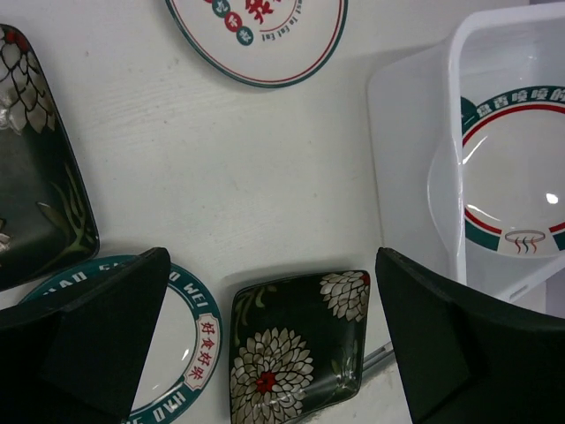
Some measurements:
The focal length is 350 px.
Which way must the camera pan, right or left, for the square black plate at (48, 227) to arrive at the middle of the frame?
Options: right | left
left
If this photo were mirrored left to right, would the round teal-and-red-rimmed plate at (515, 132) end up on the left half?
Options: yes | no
yes
